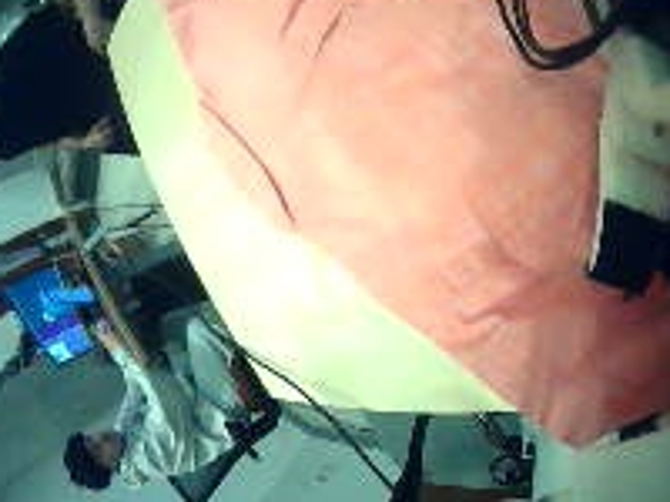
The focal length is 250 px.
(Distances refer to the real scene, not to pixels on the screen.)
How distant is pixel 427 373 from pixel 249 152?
26.8cm

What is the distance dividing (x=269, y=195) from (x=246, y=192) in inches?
1.23

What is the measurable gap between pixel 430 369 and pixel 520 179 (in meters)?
0.174

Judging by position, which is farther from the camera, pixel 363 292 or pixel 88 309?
pixel 88 309

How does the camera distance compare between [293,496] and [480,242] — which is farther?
[293,496]

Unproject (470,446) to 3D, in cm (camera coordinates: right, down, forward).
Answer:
(31.1, 41.2, 40.8)

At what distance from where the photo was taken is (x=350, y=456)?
1354mm

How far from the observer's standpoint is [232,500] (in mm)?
1127

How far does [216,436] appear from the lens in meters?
0.830

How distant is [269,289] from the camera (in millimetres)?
279

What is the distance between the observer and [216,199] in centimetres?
27.2

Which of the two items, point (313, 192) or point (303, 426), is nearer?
point (313, 192)

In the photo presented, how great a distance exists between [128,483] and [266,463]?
1197 millimetres

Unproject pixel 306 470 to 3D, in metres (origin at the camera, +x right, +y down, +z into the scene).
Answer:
(-0.168, 1.519, 1.329)

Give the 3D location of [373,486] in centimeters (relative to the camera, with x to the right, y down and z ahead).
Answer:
(26.5, 136.3, 106.8)

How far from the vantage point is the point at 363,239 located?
202 millimetres

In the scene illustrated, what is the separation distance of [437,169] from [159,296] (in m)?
2.028

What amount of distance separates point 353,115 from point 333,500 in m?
1.794

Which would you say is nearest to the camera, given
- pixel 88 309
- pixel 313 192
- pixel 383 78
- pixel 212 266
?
pixel 383 78

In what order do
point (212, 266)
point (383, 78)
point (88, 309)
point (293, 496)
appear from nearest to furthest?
1. point (383, 78)
2. point (212, 266)
3. point (293, 496)
4. point (88, 309)

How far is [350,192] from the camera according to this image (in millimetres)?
194

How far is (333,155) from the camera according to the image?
190 mm

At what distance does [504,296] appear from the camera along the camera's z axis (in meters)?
0.161
